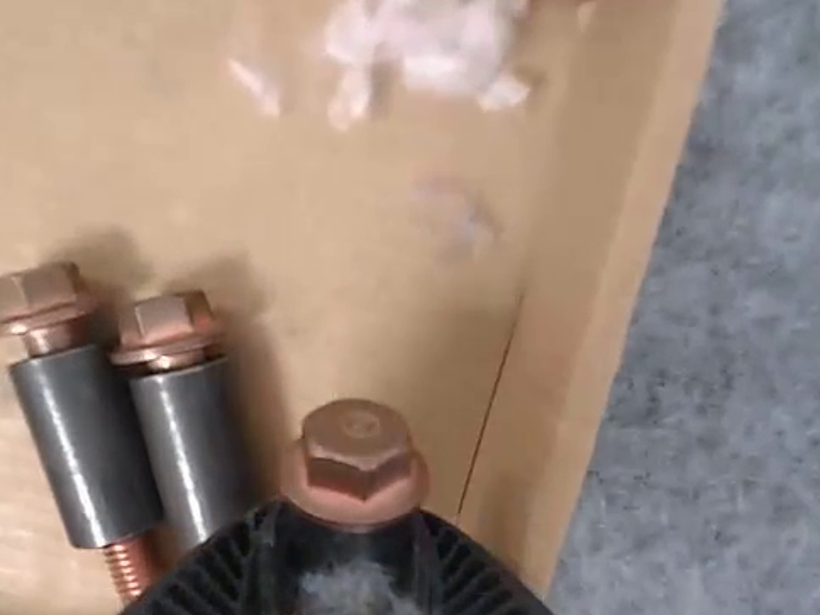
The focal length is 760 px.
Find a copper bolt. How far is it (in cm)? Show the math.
Location: (43, 304)
Edges: (28, 270), (47, 352)
Size in pixels = sqrt((47 - 28)^2 + (352 - 270)^2) = 84 px
True size ≈ 1.5 cm
Depth = focal length * true size / size in pixels = 760 * 1.5 / 84 = 13.6 cm
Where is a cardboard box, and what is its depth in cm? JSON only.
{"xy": [19, 134], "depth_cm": 14.2}
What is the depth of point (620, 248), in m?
0.104
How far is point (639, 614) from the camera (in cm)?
15.7
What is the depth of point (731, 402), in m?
0.155
